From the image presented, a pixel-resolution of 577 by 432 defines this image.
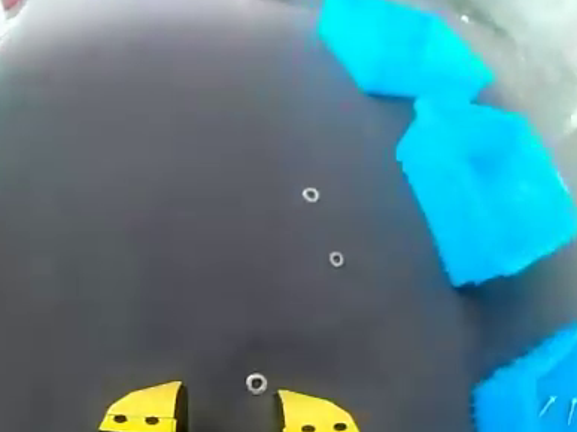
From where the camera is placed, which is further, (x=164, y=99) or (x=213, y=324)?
(x=164, y=99)

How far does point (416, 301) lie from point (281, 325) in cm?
8.4

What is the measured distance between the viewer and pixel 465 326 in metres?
0.174

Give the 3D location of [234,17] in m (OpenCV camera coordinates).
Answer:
(-0.046, -0.206, 0.275)

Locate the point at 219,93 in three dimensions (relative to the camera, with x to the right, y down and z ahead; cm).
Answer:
(-4.7, -9.0, 21.2)

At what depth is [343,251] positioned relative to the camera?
6.91 inches

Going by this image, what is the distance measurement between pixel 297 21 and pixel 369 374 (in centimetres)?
32.8

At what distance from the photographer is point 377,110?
0.804 feet

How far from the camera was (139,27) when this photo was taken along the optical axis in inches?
9.43

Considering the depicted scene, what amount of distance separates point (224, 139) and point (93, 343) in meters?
0.141

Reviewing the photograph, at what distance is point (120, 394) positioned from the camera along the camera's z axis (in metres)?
0.112

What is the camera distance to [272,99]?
0.220 metres

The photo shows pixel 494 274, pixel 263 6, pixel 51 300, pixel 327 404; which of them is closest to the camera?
pixel 327 404

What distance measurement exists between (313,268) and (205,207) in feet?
0.220

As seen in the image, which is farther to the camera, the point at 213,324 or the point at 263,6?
the point at 263,6

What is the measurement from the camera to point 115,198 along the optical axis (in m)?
0.156

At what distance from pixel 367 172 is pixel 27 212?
0.217m

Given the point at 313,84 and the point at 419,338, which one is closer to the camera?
the point at 419,338

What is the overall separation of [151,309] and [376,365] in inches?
4.67

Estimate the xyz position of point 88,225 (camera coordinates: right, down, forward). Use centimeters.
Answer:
(-10.6, 0.4, 14.5)

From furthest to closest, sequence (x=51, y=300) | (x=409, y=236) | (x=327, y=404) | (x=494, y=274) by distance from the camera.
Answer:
(x=409, y=236), (x=494, y=274), (x=51, y=300), (x=327, y=404)

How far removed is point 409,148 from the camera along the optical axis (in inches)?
8.20

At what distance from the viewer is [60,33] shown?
8.70 inches
